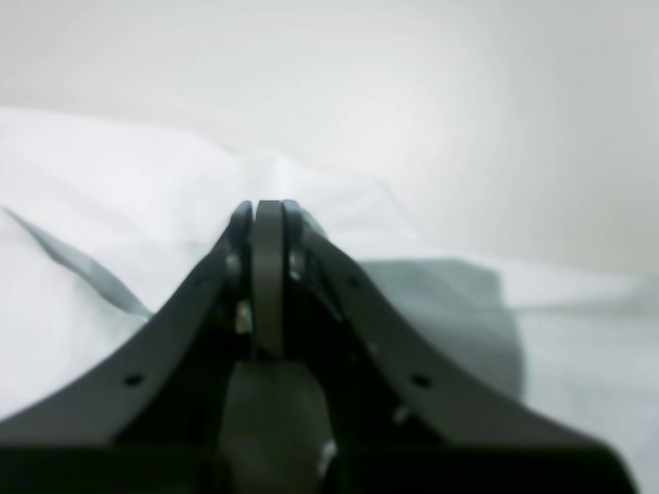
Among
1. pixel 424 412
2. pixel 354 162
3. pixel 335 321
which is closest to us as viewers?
pixel 424 412

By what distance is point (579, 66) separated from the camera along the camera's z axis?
0.316ft

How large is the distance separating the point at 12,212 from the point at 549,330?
185 millimetres

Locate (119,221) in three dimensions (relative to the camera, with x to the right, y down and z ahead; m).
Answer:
(-0.074, -0.009, 0.127)

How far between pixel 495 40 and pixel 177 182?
3.96 inches

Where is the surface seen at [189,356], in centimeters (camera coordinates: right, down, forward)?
(-2.5, 1.9, 6.5)

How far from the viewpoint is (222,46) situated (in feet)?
0.366

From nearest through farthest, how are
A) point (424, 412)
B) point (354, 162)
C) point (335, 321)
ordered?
point (424, 412) → point (335, 321) → point (354, 162)

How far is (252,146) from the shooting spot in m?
0.115

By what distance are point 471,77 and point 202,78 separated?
0.255ft

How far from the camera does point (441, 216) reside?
0.108m

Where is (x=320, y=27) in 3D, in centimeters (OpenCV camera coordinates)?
(-0.3, -6.2, 10.6)

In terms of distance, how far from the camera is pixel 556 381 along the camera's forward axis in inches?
4.26

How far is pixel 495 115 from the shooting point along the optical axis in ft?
0.332

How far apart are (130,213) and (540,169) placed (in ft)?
0.413

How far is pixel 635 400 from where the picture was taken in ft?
0.344

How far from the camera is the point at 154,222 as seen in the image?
0.125 meters

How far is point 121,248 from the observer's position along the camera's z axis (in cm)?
12.7

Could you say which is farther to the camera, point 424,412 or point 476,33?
point 476,33

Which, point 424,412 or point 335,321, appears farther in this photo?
point 335,321

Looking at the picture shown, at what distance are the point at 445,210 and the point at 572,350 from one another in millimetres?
51

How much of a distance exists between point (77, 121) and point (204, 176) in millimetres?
52

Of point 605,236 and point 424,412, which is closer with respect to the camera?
point 424,412
